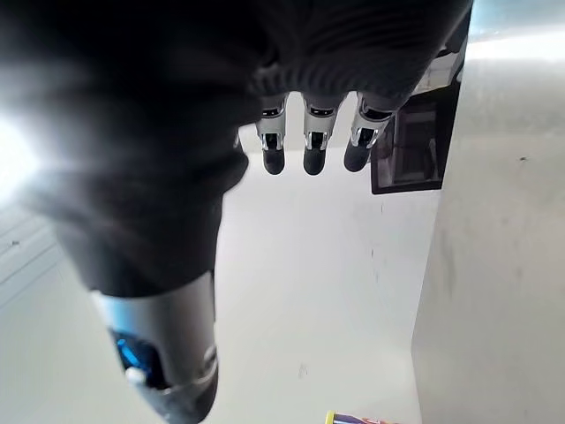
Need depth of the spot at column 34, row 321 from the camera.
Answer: 108.2 cm
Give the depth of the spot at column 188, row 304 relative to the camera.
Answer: 6.7 cm
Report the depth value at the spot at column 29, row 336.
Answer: 104.7 cm
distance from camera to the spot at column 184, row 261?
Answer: 6.2 cm
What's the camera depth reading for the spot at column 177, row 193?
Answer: 5.5 cm
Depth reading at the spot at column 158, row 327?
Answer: 6.5 cm
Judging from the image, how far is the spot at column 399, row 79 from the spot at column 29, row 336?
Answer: 148.5 cm
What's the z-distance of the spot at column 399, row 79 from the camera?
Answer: 7.2 cm
